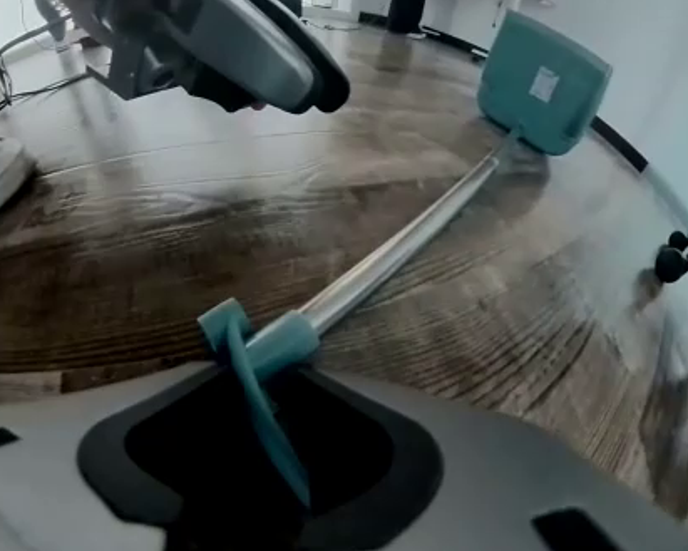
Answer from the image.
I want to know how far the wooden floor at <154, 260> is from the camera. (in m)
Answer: About 0.13 meters.
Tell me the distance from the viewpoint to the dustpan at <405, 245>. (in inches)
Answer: About 7 inches.
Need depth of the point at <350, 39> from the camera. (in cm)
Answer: About 81 centimeters.
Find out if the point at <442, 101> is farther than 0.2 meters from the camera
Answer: Yes.
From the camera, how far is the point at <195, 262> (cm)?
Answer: About 13 centimeters.
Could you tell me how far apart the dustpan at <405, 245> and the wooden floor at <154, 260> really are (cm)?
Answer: About 16 centimeters.
